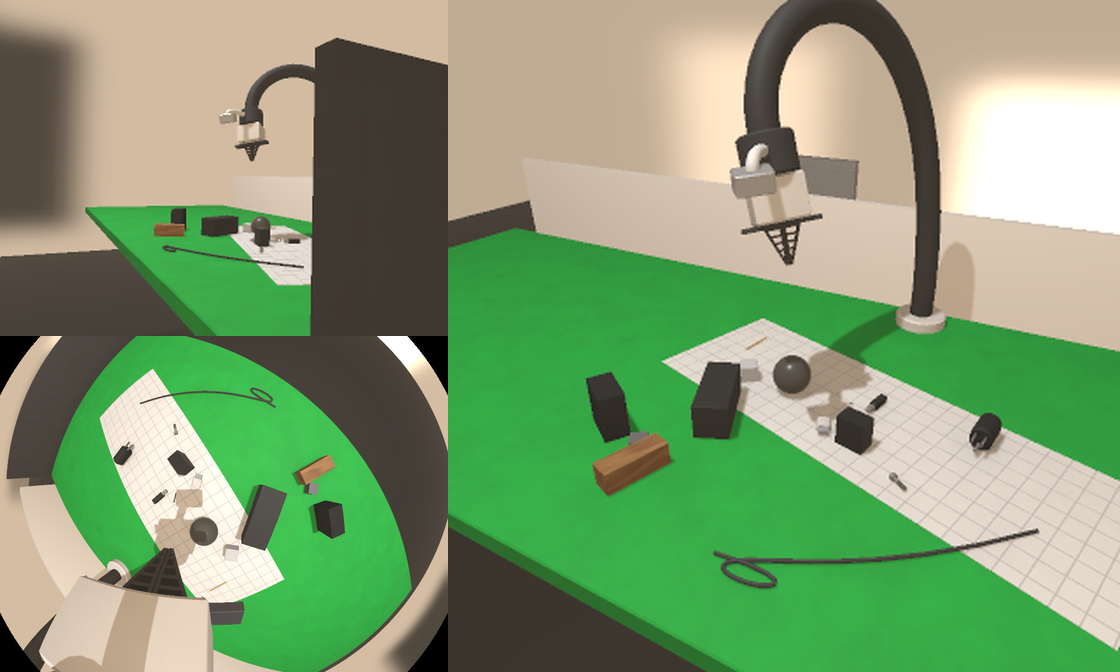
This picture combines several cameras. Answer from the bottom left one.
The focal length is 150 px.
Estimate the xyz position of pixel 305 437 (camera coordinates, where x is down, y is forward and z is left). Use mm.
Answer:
(-144, 283, -178)

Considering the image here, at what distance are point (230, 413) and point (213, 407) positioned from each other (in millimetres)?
43

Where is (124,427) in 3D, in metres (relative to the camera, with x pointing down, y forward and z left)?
(-0.205, 0.322, 0.267)

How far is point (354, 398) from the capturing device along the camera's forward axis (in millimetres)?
947

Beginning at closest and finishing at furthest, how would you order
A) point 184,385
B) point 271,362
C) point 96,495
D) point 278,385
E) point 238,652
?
1. point 278,385
2. point 184,385
3. point 96,495
4. point 238,652
5. point 271,362

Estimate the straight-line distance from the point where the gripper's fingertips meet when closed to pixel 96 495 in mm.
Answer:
427

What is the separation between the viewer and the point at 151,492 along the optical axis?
1.093 ft

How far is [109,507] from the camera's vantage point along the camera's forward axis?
35.5 cm

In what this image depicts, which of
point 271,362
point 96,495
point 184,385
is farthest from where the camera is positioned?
point 271,362

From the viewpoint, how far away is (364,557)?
0.296 meters

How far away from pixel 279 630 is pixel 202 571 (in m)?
0.325

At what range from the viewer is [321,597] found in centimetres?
32.3

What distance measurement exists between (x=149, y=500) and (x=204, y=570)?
0.211 meters

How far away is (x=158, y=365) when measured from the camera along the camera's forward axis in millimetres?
289

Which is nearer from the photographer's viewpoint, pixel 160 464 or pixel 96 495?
pixel 160 464

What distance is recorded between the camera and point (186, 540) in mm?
338

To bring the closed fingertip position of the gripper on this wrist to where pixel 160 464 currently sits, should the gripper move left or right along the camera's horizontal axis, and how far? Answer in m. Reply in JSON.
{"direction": "left", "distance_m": 0.103}

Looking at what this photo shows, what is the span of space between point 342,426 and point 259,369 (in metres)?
1.327

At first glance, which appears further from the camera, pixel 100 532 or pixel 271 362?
pixel 271 362

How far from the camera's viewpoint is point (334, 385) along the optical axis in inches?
37.81

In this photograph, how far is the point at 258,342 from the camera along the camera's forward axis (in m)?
0.978

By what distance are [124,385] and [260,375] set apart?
1.308 feet

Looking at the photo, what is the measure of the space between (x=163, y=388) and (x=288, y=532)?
0.466 metres

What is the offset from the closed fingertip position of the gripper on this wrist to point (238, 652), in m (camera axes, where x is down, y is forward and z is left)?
(0.515, 0.273, -0.096)

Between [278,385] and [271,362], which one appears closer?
[278,385]

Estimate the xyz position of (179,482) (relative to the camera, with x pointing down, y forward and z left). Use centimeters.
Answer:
(-4.8, 32.3, 9.5)

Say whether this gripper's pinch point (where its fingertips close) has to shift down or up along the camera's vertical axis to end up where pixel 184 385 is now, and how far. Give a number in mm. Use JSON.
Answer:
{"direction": "up", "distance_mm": 326}
